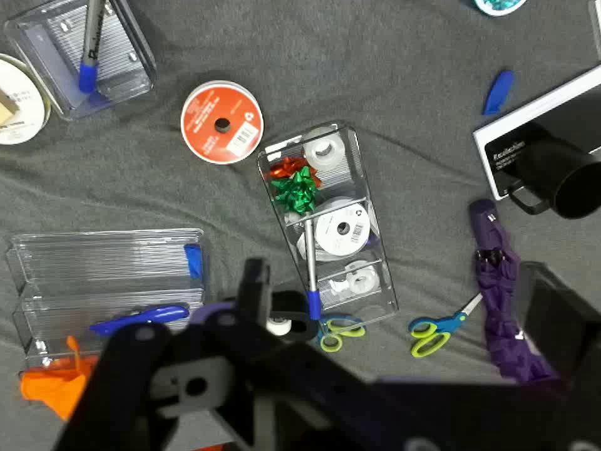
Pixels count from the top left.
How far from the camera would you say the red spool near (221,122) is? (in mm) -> Estimated at 566 mm.
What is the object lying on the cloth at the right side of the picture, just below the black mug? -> It is a folded purple umbrella.
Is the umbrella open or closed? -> Closed
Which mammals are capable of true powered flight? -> Bats
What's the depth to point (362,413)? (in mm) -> Point (362,413) sits about 76 mm away.
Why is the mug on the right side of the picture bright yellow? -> The mug is not yellow; it is black.
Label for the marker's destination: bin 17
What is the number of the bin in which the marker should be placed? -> Bin 17
